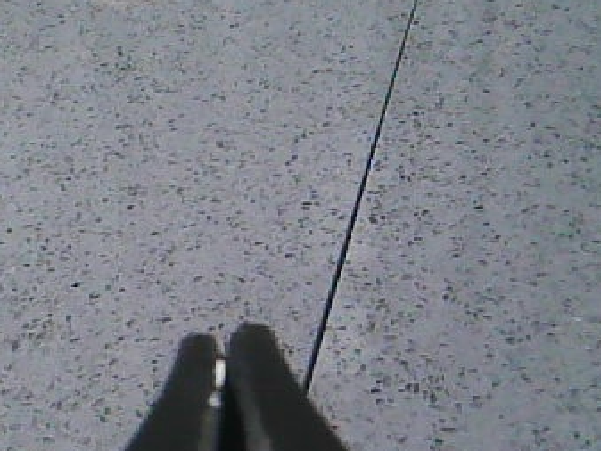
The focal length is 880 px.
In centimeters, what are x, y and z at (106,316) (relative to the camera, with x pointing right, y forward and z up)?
(-6.2, 28.0, -2.9)

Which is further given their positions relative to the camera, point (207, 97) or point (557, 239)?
point (207, 97)

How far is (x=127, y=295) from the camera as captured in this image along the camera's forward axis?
0.285 metres

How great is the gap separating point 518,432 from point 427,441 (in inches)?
0.99

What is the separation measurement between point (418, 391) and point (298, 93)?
14.3 centimetres

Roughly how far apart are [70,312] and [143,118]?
98 millimetres

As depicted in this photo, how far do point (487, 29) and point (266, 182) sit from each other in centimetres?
13.4

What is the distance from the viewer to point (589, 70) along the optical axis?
366 millimetres

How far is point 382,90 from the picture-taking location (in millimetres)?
359

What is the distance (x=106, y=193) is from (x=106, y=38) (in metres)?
0.101

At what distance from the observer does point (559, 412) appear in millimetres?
259

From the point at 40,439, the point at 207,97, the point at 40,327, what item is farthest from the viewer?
the point at 207,97

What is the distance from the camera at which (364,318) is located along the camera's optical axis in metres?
0.280

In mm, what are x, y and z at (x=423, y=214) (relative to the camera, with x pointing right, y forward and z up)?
(42, 310, 4)

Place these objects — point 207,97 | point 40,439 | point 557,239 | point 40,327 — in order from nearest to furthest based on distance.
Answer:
point 40,439 → point 40,327 → point 557,239 → point 207,97

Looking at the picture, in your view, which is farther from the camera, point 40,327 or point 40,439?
point 40,327

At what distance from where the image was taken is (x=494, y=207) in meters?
0.313

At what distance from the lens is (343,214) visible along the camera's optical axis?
1.016 ft

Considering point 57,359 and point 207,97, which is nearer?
point 57,359

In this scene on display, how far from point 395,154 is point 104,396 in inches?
5.54

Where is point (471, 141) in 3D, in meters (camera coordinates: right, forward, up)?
(0.064, 0.336, 0.032)

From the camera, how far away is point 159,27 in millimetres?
391

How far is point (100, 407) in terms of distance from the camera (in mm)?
257
